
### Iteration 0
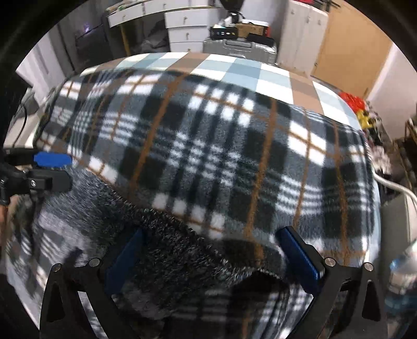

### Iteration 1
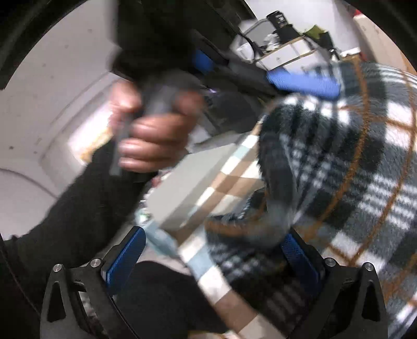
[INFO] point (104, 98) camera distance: 247.1 cm
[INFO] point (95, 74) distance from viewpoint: 175.2 cm
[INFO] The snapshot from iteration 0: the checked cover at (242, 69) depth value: 25.2 cm
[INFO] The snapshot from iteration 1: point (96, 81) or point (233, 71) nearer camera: point (233, 71)
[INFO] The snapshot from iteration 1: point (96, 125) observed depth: 268.5 cm
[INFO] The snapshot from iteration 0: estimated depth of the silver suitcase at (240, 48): 70.4 cm
